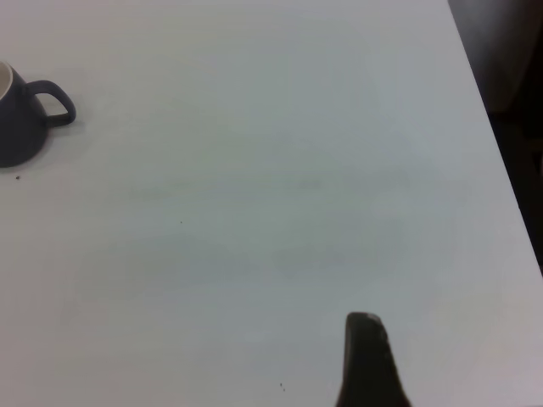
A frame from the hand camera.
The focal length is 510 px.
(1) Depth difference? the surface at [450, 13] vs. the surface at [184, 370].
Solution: ~208 mm
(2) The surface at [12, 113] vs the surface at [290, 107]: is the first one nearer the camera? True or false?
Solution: true
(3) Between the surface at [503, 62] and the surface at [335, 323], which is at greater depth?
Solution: the surface at [503, 62]
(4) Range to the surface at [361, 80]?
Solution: ~614 mm
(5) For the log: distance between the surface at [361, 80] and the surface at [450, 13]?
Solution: ~164 mm
